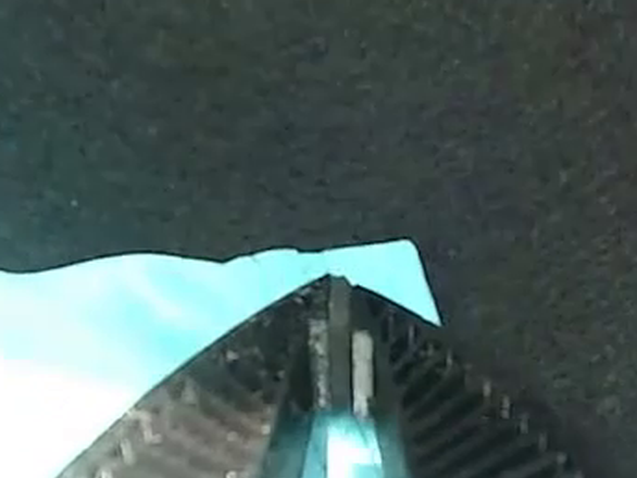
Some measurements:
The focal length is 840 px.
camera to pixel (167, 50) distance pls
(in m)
about 0.139 metres

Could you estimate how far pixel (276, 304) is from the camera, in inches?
about 5.0 inches

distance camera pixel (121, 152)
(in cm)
about 14.2 centimetres

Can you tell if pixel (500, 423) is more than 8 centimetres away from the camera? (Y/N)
Y

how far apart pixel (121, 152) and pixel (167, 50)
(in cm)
about 1.9 centimetres

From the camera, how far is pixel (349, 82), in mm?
about 139 millimetres

